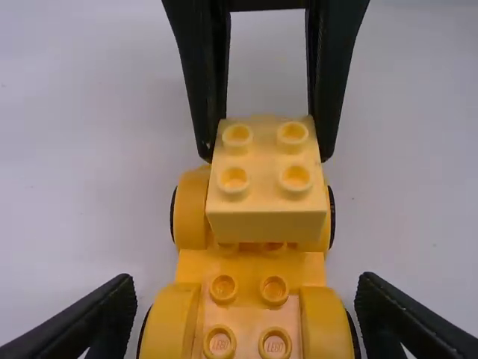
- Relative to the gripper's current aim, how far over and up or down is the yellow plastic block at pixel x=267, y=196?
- 0.6 centimeters right, 3.4 centimeters up.
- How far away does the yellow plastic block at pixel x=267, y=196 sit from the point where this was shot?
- 7.9 centimeters.
